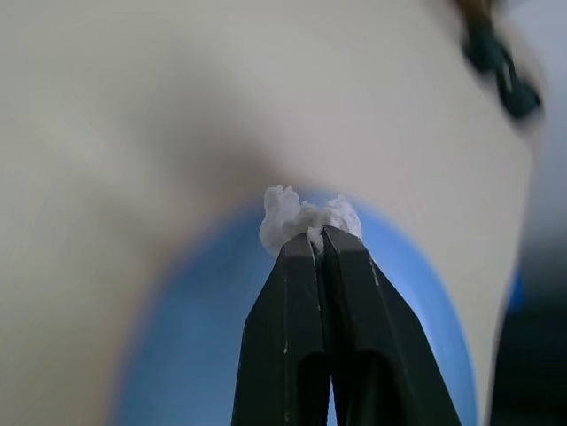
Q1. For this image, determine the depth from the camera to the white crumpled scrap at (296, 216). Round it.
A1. Its depth is about 11 cm.

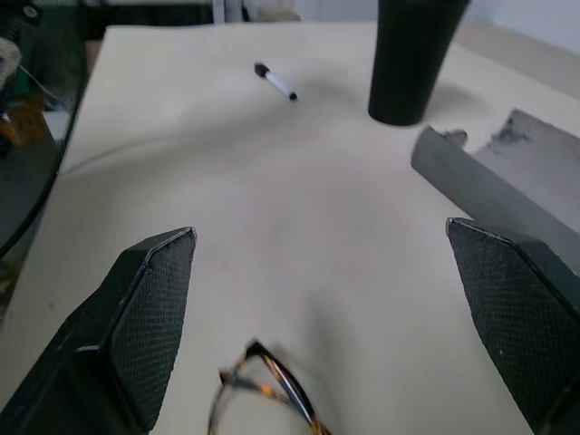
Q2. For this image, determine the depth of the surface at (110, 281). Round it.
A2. Its depth is about 7 cm.

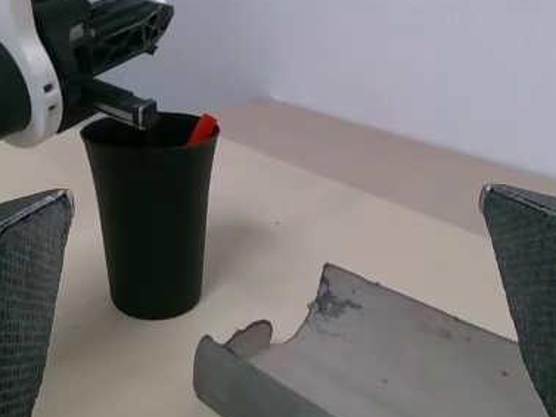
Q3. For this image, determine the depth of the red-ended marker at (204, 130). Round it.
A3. Its depth is about 35 cm.

